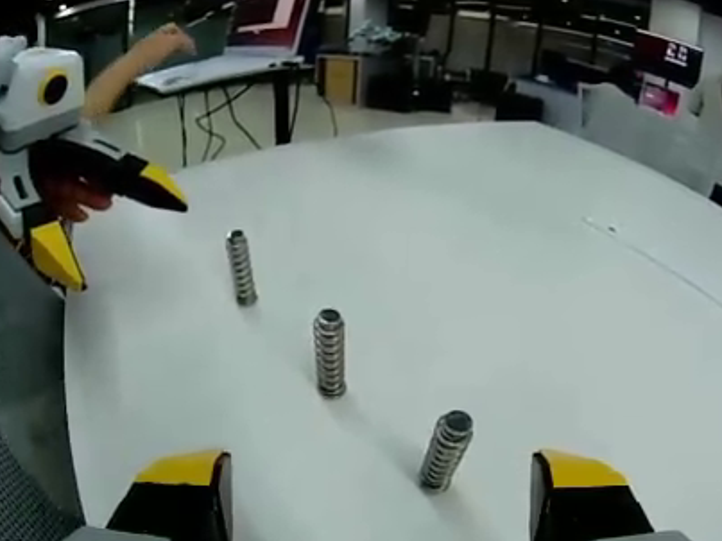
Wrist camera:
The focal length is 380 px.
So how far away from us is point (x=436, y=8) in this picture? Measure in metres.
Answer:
Roughly 4.474 metres.
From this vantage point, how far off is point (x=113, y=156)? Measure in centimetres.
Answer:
Roughly 23.2 centimetres.
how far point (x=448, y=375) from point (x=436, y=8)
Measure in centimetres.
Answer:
Roughly 584.7 centimetres.
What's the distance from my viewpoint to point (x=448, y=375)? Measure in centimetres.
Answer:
Roughly 22.7 centimetres.
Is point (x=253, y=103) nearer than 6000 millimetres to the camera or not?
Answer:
Yes.
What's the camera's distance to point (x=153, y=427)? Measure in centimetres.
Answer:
Roughly 18.6 centimetres.
